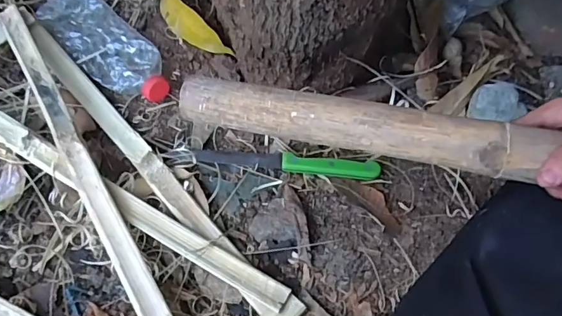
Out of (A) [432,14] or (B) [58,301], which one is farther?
(A) [432,14]

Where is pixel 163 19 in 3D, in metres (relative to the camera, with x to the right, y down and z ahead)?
(-0.161, -0.189, 0.644)

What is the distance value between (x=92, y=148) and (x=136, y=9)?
0.21 meters

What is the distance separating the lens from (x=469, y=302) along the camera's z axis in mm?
405

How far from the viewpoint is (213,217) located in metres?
0.54

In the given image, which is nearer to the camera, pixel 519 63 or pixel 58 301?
pixel 58 301

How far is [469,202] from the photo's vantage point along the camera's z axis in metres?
0.56

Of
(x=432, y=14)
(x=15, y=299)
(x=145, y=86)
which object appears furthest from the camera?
(x=432, y=14)

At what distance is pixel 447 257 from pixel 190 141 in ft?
1.04

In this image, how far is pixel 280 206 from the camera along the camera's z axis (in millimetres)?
546

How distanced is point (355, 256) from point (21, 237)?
14.33 inches

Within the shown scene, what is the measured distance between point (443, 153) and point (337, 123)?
88 mm

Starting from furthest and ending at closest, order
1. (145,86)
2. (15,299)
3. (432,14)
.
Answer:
(432,14), (145,86), (15,299)

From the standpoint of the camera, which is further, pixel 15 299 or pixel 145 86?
pixel 145 86

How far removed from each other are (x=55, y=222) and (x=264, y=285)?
24.1cm

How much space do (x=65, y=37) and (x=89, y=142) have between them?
0.539 ft

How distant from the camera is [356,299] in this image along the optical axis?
0.51m

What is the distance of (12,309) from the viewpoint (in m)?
0.46

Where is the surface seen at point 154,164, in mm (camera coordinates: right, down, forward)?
(-147, 8, 545)

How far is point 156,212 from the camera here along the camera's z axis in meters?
0.52

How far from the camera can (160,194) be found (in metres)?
0.54

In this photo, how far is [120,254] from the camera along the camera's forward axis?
48.4 centimetres

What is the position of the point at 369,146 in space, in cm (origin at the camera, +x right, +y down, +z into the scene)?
(7.3, -1.0, 39.5)
